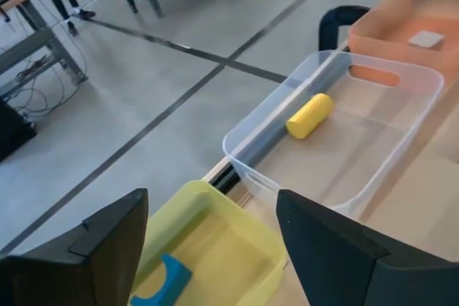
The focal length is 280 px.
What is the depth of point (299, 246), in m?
0.091
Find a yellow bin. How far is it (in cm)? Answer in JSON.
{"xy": [203, 229], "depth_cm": 33.3}
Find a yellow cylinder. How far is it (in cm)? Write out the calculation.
Pixel: (314, 111)
Opposite edges: (290, 134), (329, 97)
Span in the image = sqrt((329 - 290)^2 + (134 - 97)^2) = 54 px
Real span: about 6.9 cm
Distance from the camera = focal length * real span / span in the image = 280 * 6.9 / 54 = 35.8 cm
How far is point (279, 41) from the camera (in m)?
2.126
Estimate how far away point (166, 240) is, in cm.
31.8
